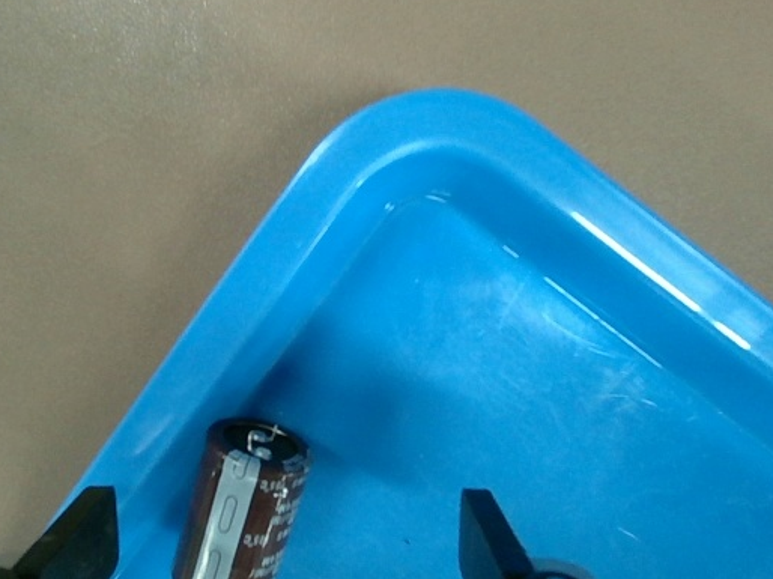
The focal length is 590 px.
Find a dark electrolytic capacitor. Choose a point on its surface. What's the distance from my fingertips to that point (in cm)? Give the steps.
Where the fingertips would meet: pixel (288, 520), depth ≈ 16.4 cm
Dark electrolytic capacitor: pixel (254, 465), depth ≈ 14.5 cm
Ahead = object depth - fingertip depth = 14.5 - 16.4 = -1.9 cm
Right of the fingertips ≈ -0.7 cm
Down from the fingertips ≈ -2.1 cm
Distance = √(ahead² + right² + down²) = √((-1.9)² + (-0.7)² + (-2.1)²) = 2.9 cm
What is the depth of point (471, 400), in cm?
16.9
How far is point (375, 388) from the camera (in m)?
0.170
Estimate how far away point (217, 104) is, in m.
0.163
